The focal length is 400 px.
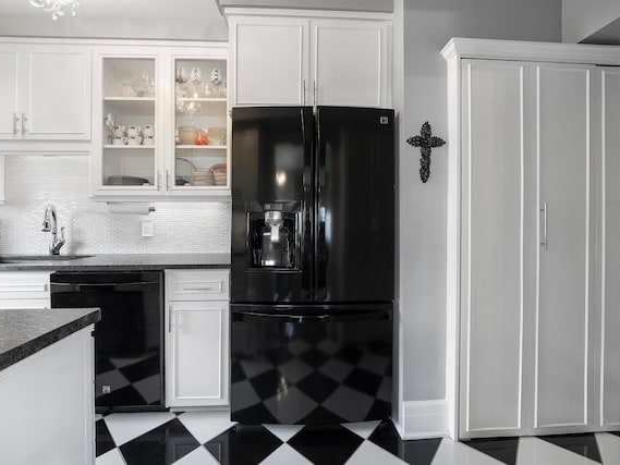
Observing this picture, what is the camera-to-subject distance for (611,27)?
213 centimetres

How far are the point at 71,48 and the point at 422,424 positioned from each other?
3098 millimetres

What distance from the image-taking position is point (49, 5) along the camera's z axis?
2470mm

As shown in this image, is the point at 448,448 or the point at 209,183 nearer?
the point at 448,448

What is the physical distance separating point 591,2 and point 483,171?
110 centimetres

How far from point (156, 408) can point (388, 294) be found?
1500 millimetres

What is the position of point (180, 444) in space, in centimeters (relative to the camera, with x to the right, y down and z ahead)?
(-67, 110, 205)

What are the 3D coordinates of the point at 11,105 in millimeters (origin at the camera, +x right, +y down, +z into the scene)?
(-1891, -807, 2492)

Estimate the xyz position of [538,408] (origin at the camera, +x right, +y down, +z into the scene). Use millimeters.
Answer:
(1232, 951, 2157)

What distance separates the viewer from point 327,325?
2.16 m

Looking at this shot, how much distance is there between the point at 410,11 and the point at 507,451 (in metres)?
2.39

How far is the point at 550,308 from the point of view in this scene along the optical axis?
2.15 meters

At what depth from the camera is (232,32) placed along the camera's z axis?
90.0 inches

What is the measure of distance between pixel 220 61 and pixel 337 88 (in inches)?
33.7

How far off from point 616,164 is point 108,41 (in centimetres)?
310

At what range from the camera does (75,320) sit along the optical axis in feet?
3.39

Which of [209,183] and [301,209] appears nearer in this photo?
[301,209]

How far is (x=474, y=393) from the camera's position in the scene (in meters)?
2.13

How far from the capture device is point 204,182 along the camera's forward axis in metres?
2.59

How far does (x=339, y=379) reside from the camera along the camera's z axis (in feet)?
7.11
